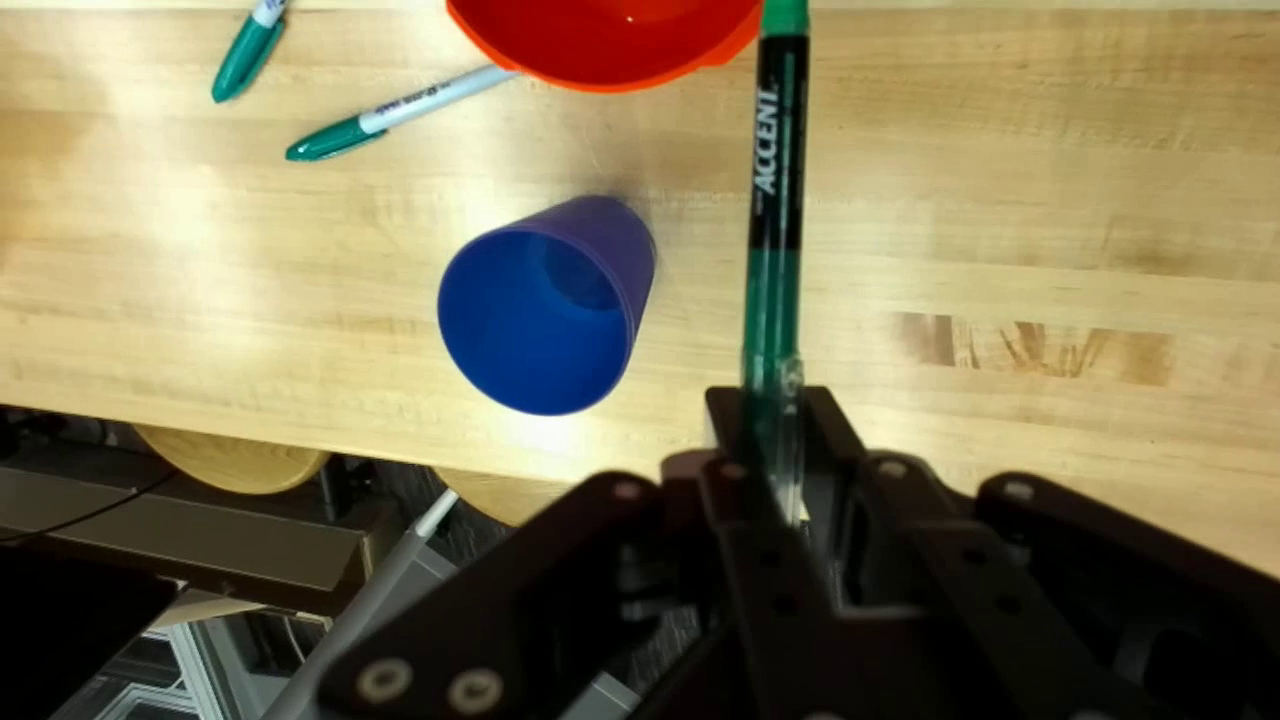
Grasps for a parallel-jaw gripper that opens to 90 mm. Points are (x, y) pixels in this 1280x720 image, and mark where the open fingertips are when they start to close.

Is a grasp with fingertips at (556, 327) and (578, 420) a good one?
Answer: Yes

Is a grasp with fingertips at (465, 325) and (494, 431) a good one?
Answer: No

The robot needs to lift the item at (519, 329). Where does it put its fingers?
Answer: [[472, 231], [628, 374]]

